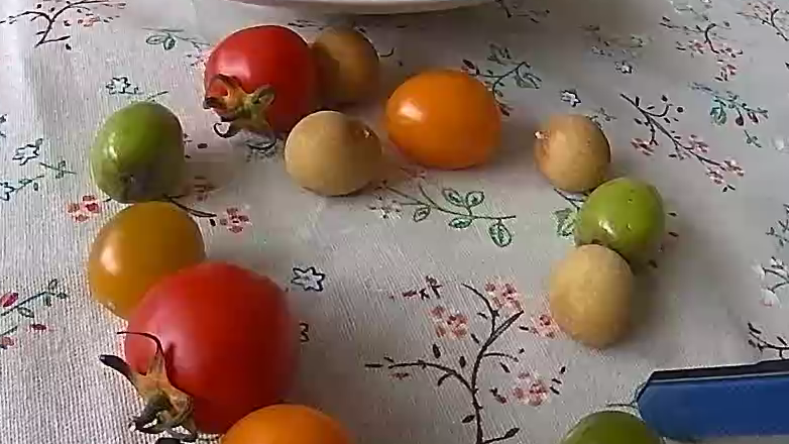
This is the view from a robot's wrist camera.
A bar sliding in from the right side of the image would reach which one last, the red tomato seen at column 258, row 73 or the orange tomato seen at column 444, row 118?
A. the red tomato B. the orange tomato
A
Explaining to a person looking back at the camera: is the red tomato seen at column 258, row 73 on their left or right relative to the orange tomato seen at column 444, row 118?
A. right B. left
A
